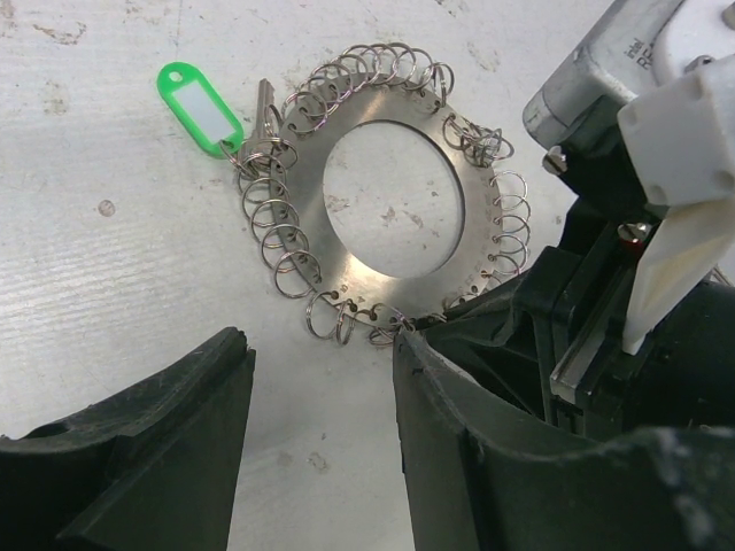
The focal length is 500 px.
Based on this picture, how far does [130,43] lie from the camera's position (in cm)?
21.4

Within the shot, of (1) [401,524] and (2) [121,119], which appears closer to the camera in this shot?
(2) [121,119]

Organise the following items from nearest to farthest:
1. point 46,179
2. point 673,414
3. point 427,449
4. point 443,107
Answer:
point 427,449
point 673,414
point 46,179
point 443,107

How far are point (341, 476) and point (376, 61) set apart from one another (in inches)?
8.54

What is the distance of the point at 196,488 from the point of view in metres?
0.092

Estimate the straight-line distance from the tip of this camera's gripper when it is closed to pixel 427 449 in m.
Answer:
0.066

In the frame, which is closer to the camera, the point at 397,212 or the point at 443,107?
the point at 397,212

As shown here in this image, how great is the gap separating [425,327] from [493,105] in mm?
149

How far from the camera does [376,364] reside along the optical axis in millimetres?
246

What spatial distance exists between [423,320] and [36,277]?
17.6cm

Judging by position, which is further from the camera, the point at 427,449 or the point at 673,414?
the point at 673,414

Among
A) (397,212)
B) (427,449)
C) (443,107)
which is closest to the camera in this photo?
(427,449)

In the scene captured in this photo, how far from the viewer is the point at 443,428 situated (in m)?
0.077

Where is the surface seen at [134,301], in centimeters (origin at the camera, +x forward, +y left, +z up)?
(19.9, 9.6, -1.1)

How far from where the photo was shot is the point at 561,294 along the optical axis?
0.143m

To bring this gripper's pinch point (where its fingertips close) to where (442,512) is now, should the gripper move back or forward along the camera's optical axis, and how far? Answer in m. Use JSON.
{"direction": "back", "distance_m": 0.071}

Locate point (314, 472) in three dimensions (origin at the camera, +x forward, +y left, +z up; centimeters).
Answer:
(22.3, 2.4, -9.0)

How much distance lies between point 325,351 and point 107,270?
102mm

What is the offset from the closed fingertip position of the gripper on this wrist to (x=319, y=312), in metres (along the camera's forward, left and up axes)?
(0.088, 0.008, 0.001)

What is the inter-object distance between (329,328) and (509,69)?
20.9cm

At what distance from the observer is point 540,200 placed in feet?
1.040

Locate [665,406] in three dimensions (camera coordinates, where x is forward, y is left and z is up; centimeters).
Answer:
(14.2, -8.3, -3.7)

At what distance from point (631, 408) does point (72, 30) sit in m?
0.254

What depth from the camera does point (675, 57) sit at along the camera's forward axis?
0.319 ft

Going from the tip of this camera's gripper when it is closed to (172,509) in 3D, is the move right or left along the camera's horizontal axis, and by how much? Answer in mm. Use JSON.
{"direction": "left", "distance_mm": 18}

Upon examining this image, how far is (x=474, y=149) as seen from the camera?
0.297m

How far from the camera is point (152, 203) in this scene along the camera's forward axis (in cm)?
20.8
